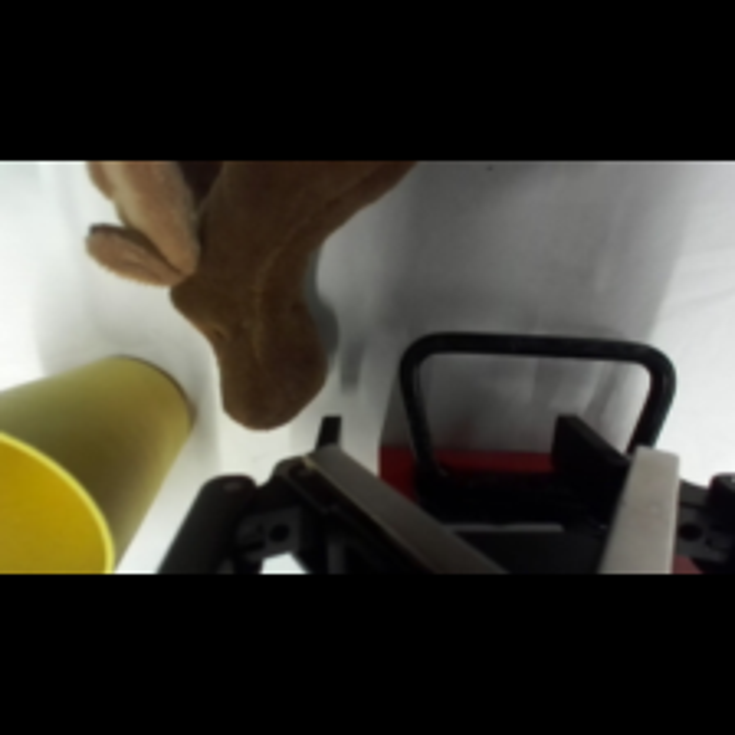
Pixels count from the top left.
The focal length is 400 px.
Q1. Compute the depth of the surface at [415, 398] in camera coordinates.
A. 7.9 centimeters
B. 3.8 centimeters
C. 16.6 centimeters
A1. C

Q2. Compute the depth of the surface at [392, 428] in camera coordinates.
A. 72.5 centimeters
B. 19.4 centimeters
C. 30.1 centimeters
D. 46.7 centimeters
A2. B

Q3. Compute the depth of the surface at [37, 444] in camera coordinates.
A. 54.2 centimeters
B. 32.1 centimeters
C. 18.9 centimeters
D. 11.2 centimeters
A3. D

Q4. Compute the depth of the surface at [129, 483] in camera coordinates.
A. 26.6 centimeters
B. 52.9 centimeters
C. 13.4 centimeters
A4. C

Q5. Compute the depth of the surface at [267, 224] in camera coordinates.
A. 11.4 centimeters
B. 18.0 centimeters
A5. A

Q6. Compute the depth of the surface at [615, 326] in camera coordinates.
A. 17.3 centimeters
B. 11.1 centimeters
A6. A

